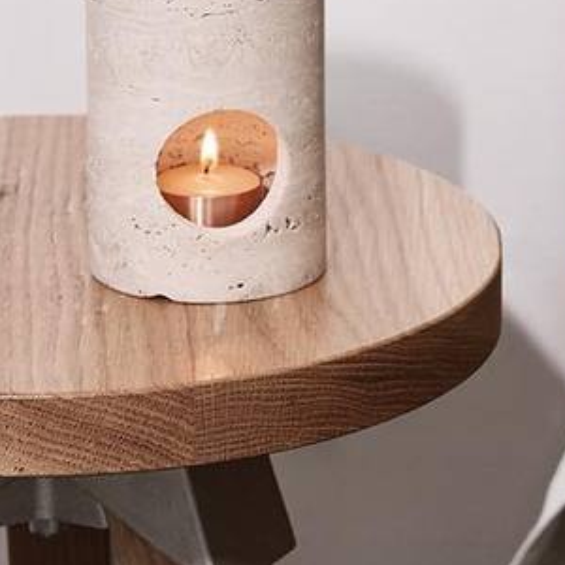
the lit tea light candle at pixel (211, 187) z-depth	133.6 cm.
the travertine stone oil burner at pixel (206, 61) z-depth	132.1 cm.
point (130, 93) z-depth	133.3 cm.
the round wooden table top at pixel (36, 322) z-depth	132.2 cm.
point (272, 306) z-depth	133.9 cm.
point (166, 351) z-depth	129.4 cm.
